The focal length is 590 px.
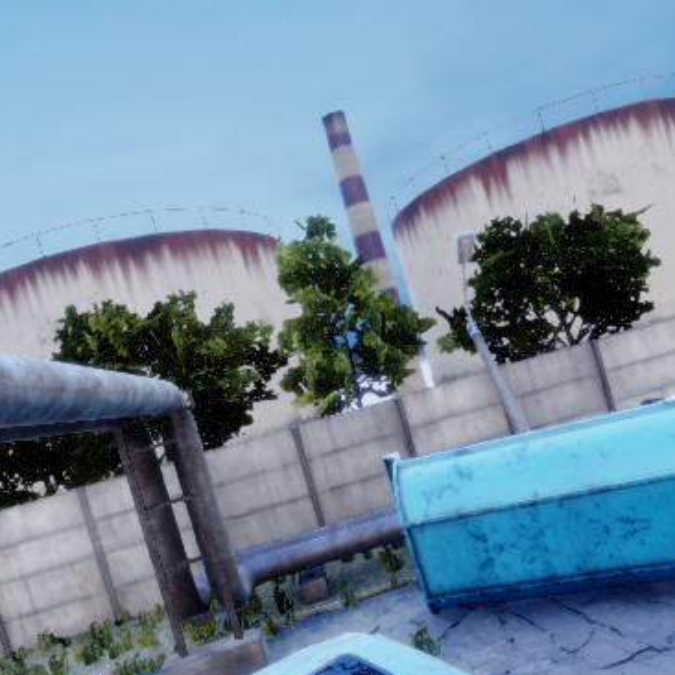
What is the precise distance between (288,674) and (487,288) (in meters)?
18.4

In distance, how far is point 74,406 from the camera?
17.8 ft

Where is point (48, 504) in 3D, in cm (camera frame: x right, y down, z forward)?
(-753, 441, 1502)

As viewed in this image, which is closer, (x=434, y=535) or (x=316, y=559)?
(x=434, y=535)

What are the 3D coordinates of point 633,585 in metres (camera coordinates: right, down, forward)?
(4.77, 4.02, 9.05)

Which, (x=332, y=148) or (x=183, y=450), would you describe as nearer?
(x=183, y=450)

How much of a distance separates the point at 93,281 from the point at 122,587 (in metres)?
68.8

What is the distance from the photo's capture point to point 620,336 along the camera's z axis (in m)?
16.7

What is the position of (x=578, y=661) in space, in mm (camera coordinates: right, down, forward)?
(3223, 4343, 7397)

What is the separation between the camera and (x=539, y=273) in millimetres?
24784

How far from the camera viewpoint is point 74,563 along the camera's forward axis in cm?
1489

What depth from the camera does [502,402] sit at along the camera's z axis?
1555 centimetres

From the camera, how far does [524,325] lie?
20558 millimetres

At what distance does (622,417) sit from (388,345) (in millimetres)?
11755

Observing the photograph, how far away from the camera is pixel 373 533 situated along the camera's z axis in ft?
41.4

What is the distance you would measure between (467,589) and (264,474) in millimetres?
7534

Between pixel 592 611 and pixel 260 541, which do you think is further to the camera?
pixel 260 541

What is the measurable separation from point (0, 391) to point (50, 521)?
42.4ft

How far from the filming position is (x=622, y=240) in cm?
2066

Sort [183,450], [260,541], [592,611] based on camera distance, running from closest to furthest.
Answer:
[592,611], [183,450], [260,541]

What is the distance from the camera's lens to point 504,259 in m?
21.9

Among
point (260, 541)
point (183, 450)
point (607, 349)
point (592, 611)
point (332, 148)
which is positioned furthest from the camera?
point (332, 148)

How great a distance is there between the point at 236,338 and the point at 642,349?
1236 centimetres
